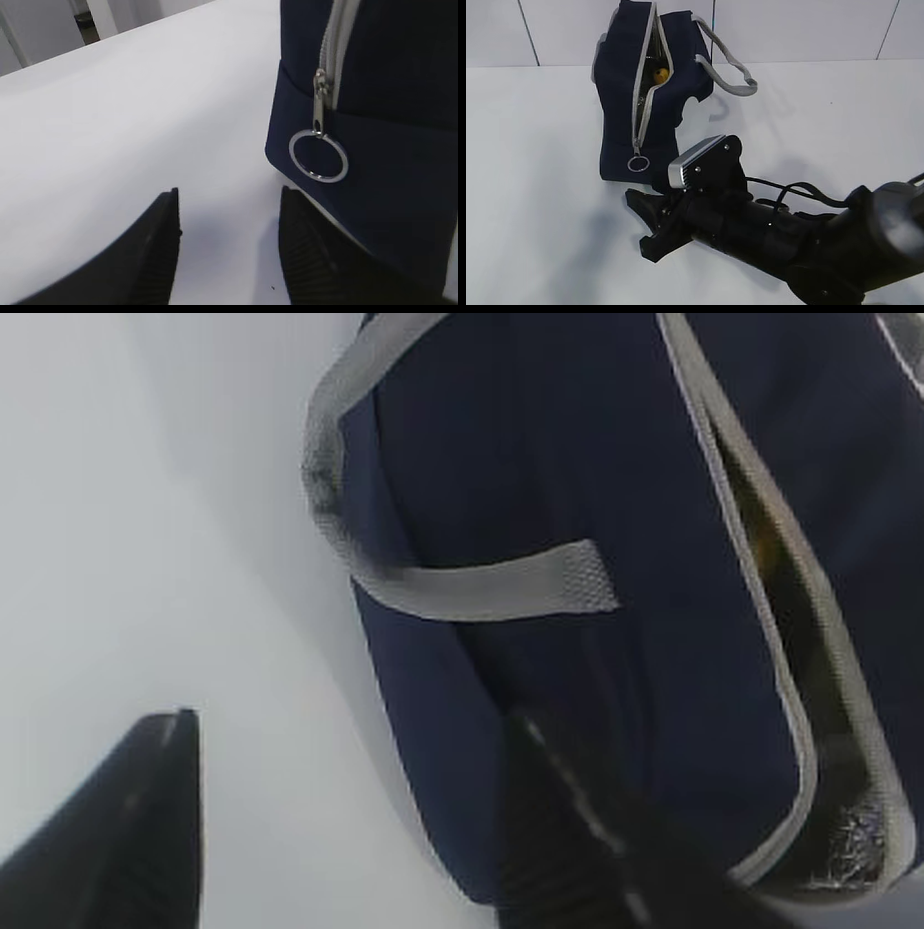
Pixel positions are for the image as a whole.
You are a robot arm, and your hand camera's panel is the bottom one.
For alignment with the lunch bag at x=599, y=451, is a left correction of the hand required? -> No
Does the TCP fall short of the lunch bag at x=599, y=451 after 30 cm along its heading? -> No
